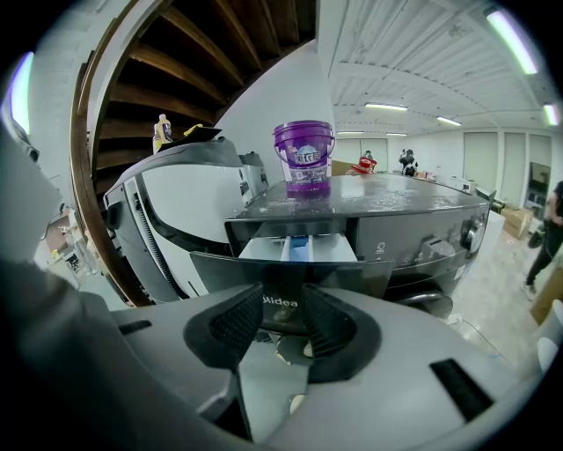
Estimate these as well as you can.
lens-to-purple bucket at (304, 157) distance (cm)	29.9
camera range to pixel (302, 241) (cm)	19.3
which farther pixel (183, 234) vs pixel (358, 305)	pixel (183, 234)
